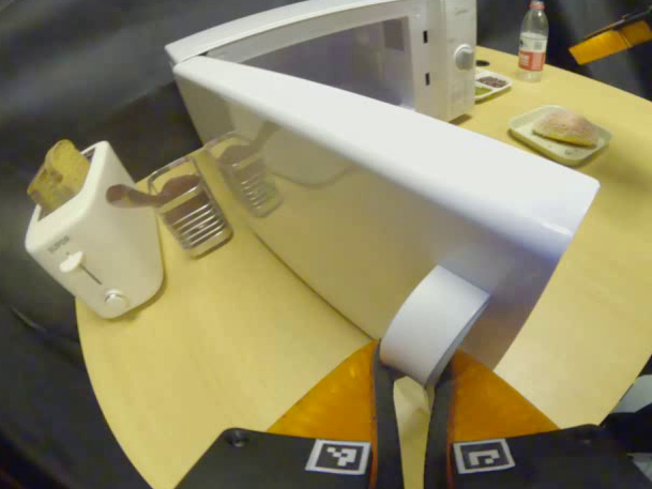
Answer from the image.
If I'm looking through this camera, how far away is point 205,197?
16.7 in

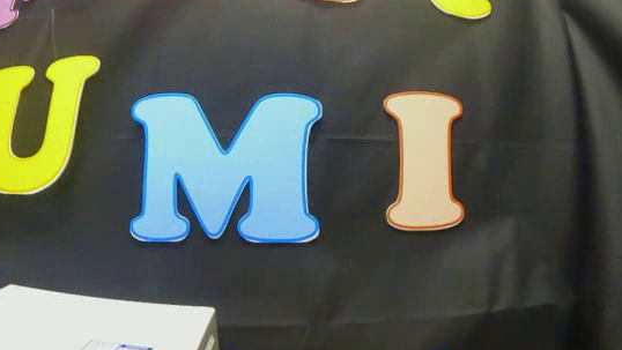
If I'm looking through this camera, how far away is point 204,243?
23.7 in

